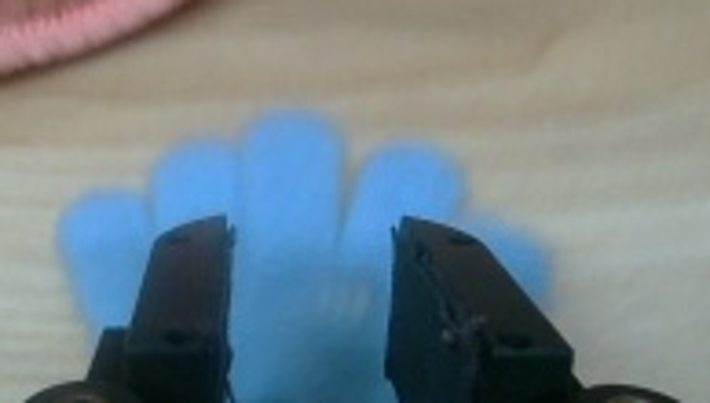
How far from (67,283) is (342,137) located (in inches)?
2.48

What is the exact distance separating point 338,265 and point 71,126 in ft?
0.235

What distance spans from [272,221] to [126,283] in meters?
0.030

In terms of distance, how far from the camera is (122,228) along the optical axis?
14.9cm

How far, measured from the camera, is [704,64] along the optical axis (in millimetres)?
177

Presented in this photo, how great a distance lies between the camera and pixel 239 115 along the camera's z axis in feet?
0.561

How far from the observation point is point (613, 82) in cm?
17.4

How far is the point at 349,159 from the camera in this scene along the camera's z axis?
16.3 cm

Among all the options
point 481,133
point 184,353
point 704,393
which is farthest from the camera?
point 481,133

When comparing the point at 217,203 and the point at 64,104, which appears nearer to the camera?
the point at 217,203

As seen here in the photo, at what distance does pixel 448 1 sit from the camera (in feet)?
0.615

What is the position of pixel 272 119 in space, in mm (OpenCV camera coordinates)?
(-18, -17, 168)

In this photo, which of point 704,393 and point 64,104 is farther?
point 64,104

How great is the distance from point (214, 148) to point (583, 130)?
7.4 cm

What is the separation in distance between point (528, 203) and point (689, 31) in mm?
56

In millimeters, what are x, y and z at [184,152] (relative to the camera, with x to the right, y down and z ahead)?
(-35, -10, 160)

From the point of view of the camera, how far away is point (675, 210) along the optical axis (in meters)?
0.158

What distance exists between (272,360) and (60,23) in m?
0.092

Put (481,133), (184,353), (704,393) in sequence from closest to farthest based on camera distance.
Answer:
(184,353) < (704,393) < (481,133)

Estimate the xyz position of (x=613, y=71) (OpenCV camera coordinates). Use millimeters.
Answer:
(52, -26, 176)

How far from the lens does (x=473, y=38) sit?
182mm

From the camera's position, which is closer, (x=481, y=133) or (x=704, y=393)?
(x=704, y=393)

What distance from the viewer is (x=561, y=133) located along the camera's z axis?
16.7 centimetres
